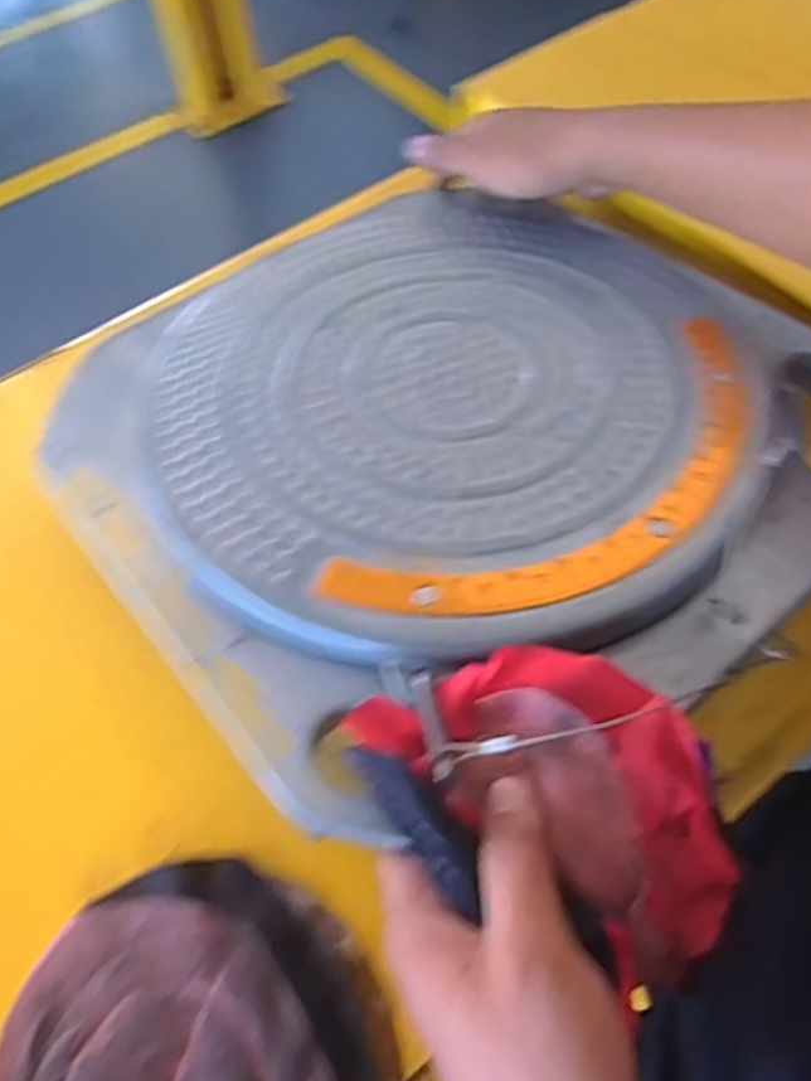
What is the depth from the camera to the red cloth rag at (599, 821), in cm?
30.0
